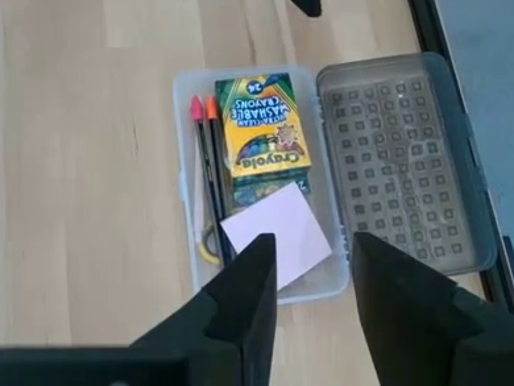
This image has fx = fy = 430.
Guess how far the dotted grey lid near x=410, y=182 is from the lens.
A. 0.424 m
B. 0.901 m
A. 0.424 m
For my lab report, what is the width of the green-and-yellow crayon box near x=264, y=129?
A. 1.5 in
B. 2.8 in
B. 2.8 in
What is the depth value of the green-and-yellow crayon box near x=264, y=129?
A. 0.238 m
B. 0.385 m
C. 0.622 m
B. 0.385 m
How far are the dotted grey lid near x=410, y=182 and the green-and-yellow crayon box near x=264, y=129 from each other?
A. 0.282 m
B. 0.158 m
B. 0.158 m
